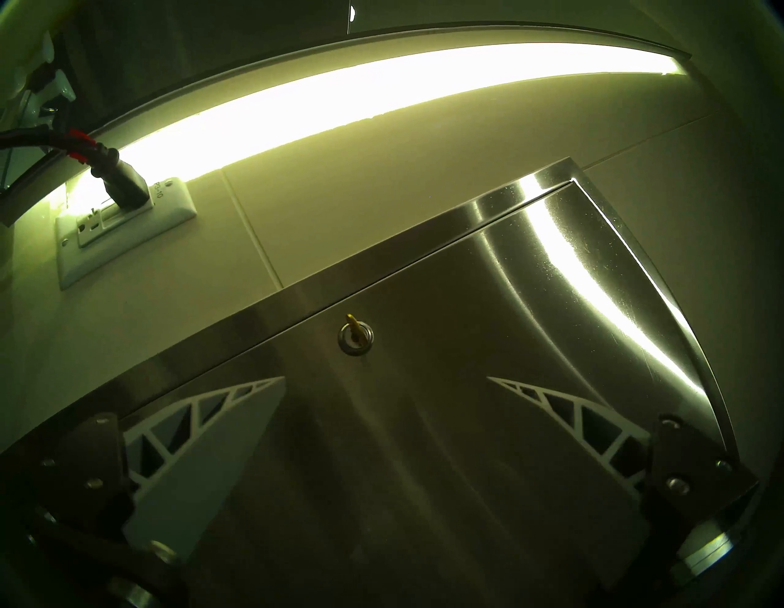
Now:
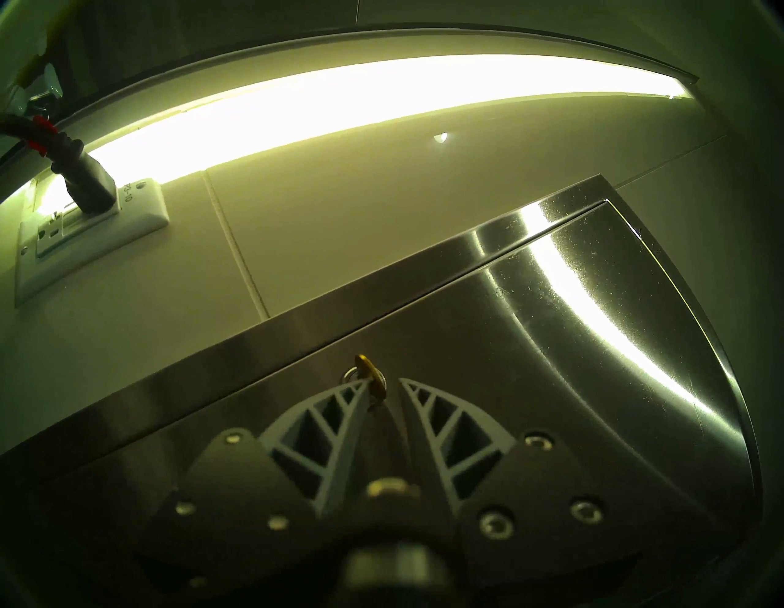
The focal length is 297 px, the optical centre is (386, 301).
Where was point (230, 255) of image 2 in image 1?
[250, 240]
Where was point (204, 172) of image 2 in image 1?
[221, 170]
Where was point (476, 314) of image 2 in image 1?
[450, 281]
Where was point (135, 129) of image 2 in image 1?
[158, 134]
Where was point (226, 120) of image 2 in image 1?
[236, 123]
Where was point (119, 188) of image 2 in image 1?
[150, 186]
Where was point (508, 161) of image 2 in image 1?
[485, 147]
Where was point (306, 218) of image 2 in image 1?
[309, 206]
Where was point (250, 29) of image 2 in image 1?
[253, 45]
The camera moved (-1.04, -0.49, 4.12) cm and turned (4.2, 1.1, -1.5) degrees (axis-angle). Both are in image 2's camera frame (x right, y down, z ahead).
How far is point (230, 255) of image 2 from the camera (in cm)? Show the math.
Match in image 1: (250, 240)
Lens distortion: small
Without the rotation = (250, 240) rotated by (-4.2, -1.1, 1.5) degrees = (246, 258)
Parallax in x = 246 - 230 = 16 px
Pixels from centre = 246 - 386 = -140 px
Depth = (focal length * move right - pixels from centre * move ahead) / parallax = (297 * (-1.04) - (-140) * 4.12) / 16 = (-308.88 - (-576.8)) / 16 = 267.92 / 16 = 16.7 cm
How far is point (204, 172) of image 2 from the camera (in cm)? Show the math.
Match in image 1: (221, 170)
Lens distortion: too large to triangulate
Depth by eye: about 18.4 cm
